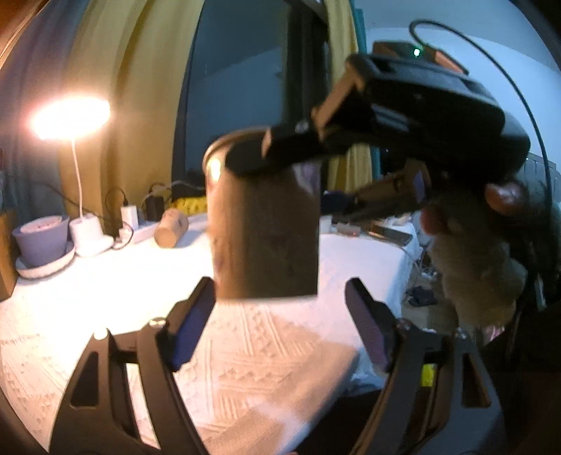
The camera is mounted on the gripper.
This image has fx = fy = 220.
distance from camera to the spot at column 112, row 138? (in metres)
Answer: 0.382 metres.
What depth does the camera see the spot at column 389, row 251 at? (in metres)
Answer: 0.413 metres.
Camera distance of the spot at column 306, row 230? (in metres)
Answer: 0.093 metres.
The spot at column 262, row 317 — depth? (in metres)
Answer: 0.236 metres.
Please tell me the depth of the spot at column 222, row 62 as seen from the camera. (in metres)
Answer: 0.685 metres.
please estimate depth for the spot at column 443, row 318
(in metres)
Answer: 0.992 metres.
